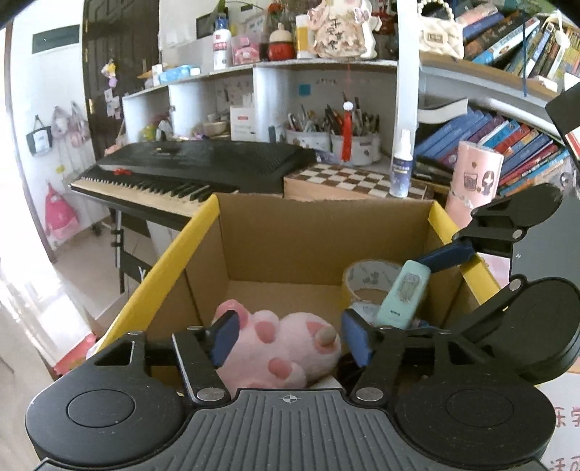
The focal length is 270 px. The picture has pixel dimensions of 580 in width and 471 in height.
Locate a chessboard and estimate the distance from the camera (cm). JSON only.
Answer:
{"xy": [348, 179], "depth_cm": 51.1}

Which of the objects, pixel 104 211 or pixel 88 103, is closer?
pixel 88 103

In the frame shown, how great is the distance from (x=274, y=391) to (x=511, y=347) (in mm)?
96

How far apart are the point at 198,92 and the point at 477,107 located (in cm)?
96.5

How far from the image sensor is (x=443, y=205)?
512mm

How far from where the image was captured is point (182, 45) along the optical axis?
916 millimetres

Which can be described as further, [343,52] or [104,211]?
[104,211]

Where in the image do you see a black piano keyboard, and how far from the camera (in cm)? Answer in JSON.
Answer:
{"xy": [203, 163], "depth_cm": 65.1}

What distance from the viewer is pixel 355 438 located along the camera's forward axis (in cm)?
4.5

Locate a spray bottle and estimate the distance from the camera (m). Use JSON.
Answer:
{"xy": [401, 167], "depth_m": 0.410}

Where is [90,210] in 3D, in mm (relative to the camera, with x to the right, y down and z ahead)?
(-1778, -344, 1884)

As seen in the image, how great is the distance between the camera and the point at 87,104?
151.6cm

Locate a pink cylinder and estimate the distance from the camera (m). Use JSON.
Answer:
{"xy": [475, 181], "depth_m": 0.362}

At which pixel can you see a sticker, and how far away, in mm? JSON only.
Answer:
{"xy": [402, 294], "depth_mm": 183}

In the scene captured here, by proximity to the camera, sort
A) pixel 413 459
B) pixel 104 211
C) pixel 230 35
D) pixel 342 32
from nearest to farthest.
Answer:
pixel 413 459
pixel 342 32
pixel 230 35
pixel 104 211

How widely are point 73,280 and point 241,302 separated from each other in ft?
6.16

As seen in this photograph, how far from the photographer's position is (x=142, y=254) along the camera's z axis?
1.60 metres

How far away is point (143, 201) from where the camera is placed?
56.0 cm

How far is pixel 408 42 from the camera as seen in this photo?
0.38 meters

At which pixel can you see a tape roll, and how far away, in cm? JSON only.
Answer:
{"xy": [366, 281], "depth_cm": 30.7}

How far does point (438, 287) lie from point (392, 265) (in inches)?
2.63

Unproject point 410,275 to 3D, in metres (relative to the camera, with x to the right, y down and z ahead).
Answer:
(0.091, 0.020, 0.194)

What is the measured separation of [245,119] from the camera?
76.1 cm
